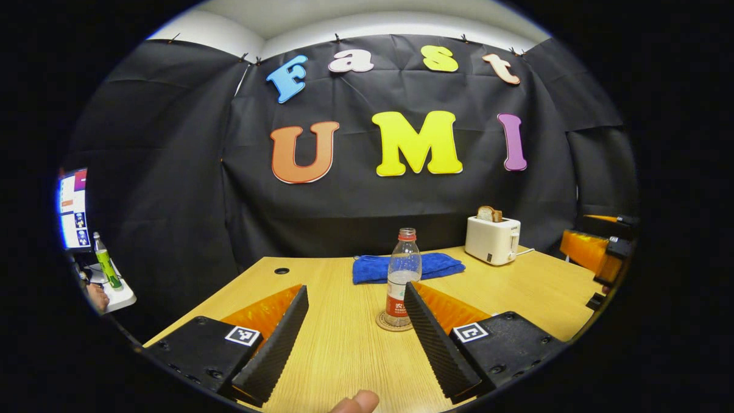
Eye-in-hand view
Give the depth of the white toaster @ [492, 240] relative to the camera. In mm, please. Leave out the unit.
518
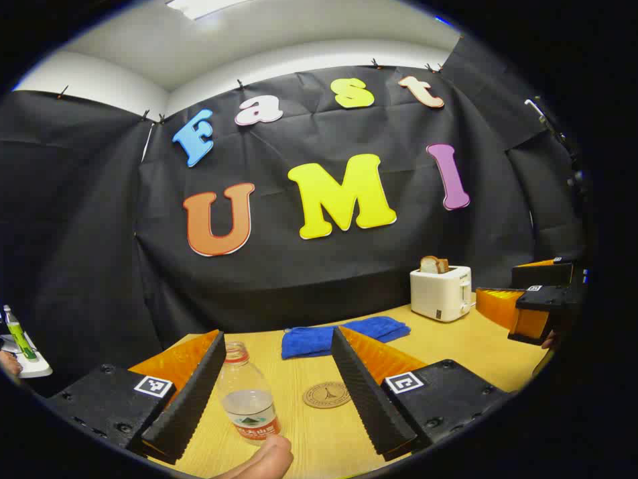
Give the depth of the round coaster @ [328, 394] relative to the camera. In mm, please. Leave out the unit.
264
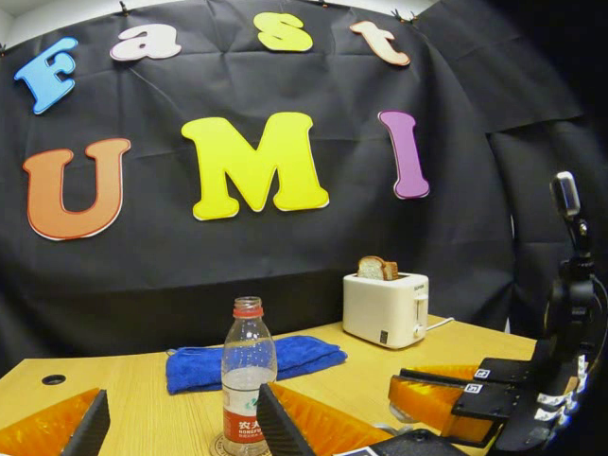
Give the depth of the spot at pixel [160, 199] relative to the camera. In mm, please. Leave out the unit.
607
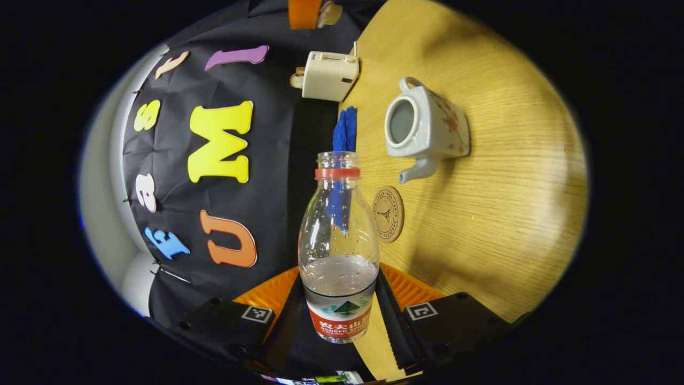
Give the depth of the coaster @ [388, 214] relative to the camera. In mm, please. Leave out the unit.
219
